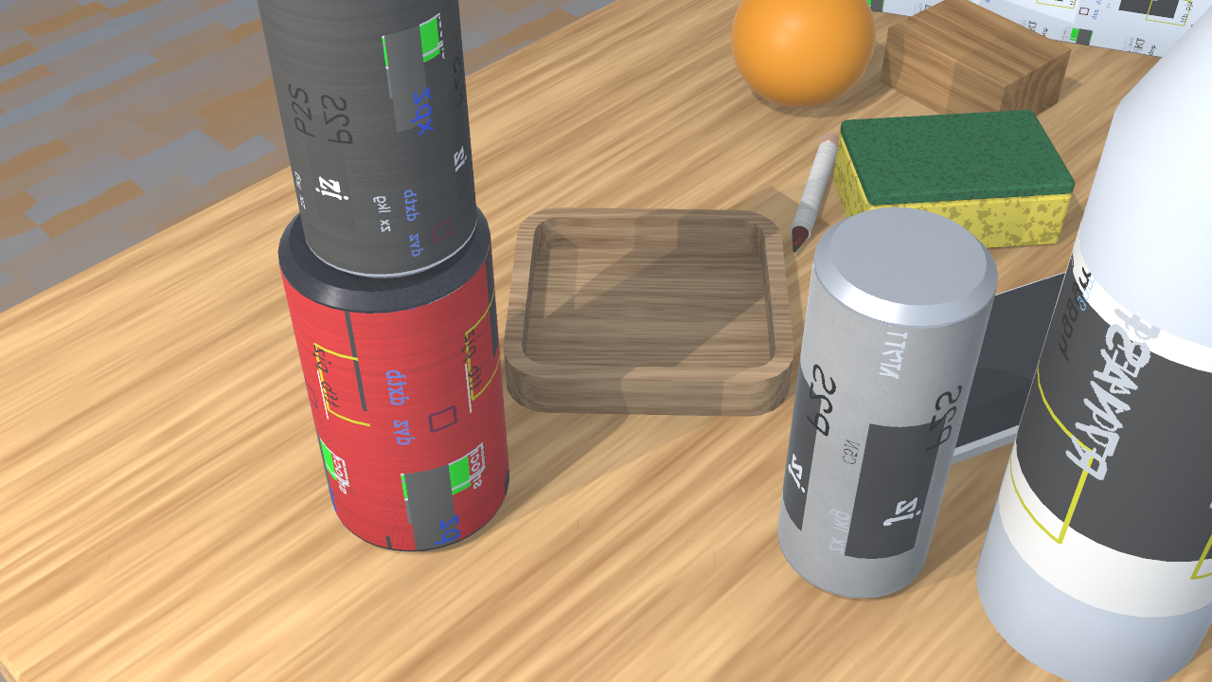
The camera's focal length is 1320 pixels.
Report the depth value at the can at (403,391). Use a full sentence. Seen from the camera, the can at (403,391) lies at a depth of 41.5 centimeters.
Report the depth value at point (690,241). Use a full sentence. Seen from the camera, point (690,241) lies at a depth of 59.1 centimeters.
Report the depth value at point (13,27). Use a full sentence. Seen from the camera, point (13,27) lies at a depth of 224.1 centimeters.
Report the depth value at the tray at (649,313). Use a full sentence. Seen from the camera, the tray at (649,313) lies at a depth of 56.3 centimeters.
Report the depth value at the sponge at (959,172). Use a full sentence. Seen from the camera, the sponge at (959,172) lies at a depth of 58.1 centimeters.
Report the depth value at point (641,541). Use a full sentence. Seen from the camera, point (641,541) lies at a depth of 47.7 centimeters.
